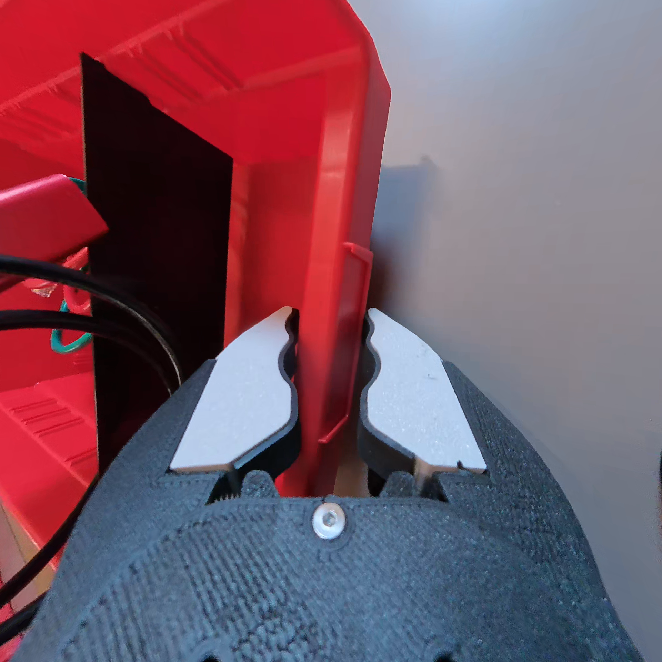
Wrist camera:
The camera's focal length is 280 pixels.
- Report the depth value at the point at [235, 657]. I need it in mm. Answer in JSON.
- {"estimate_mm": 36}
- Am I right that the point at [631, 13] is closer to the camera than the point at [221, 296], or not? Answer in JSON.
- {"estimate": true}
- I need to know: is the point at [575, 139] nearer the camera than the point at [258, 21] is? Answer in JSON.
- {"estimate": false}
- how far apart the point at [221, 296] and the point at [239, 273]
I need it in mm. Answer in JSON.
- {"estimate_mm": 19}
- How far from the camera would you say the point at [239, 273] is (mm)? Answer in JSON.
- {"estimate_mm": 176}
